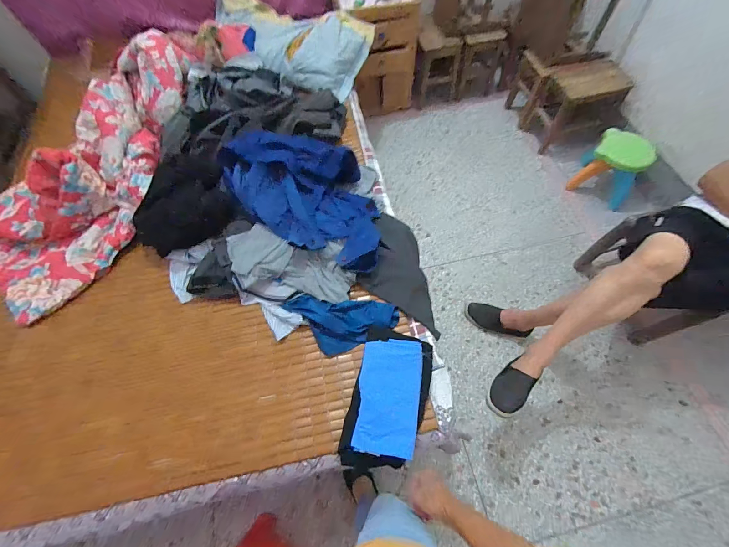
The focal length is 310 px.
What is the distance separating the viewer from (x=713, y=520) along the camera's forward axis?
3.239 ft

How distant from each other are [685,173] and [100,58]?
2870 mm

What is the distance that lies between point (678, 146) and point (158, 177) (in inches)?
84.12

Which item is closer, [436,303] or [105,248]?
[105,248]

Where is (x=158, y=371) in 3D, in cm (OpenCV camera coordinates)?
(-58.6, 27.8, 89.0)

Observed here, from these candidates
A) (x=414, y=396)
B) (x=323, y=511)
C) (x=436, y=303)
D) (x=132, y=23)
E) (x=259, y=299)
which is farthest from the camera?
(x=132, y=23)

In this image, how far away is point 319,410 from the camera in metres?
0.773

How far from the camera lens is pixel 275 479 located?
69.5 centimetres

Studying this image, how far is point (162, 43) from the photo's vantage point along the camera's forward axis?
102.6 centimetres

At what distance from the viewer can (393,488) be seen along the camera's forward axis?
41.00 inches

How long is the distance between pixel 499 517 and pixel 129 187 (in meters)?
1.586

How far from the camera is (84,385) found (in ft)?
2.764

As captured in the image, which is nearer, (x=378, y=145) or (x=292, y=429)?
(x=292, y=429)

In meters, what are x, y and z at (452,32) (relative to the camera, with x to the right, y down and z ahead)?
(0.485, -1.326, 1.723)

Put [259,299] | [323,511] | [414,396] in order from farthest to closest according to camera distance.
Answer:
[323,511] > [259,299] > [414,396]

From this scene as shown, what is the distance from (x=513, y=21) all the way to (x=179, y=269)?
212.9cm

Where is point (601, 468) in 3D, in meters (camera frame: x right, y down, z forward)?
(0.805, 0.663, 1.065)

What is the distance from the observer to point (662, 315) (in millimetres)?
1150

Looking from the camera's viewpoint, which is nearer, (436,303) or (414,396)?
(414,396)

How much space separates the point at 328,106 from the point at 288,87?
0.244 m

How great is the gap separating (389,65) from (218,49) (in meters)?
0.889

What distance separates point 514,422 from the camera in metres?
1.128

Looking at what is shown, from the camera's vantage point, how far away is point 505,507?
3.379ft
